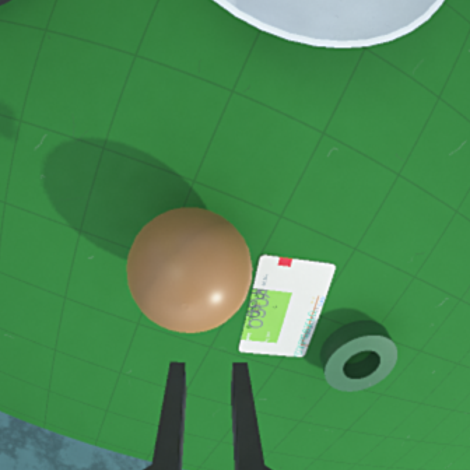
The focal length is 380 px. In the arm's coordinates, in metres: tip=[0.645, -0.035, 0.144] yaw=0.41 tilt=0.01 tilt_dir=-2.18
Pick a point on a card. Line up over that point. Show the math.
Card: at (284, 305)
Going straight down, the gripper lands at: (210, 309)
Error right in the image ≈ 0.053 m
Error up in the image ≈ -0.045 m
Image right, in the arm's axes = (cos(yaw), sin(yaw)) = (cos(0.41), sin(0.41)) = (0.917, 0.399)
Image up, in the arm's axes = (-sin(yaw), cos(yaw)) = (-0.399, 0.917)
Move = error right × image right + error up × image up = 0.053 × (0.917, 0.399) + (-0.045) × (-0.399, 0.917) = (0.067, -0.020) m
Goal = tip + move = (0.645, -0.035) + (0.067, -0.020) = (0.712, -0.055) m
Distance to move = √(0.067² + (-0.020)²) = 0.070 m
Lined up already (within 0.02 m)? 0.070 ≥ 0.02, so no
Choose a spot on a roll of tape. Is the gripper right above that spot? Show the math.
Roll of tape: at (353, 343)
Going straight down, the gripper lands at: (210, 309)
Error right in the image ≈ 0.105 m
Error up in the image ≈ -0.066 m
Image right, in the arm's axes = (cos(yaw), sin(yaw)) = (cos(0.41), sin(0.41)) = (0.917, 0.399)
Image up, in the arm's axes = (-sin(yaw), cos(yaw)) = (-0.399, 0.917)
Move = error right × image right + error up × image up = 0.105 × (0.917, 0.399) + (-0.066) × (-0.399, 0.917) = (0.123, -0.019) m
Goal = tip + move = (0.645, -0.035) + (0.123, -0.019) = (0.768, -0.054) m
Distance to move = √(0.123² + (-0.019)²) = 0.124 m
Lined up (within 0.02 m)? 0.124 ≥ 0.02, so no
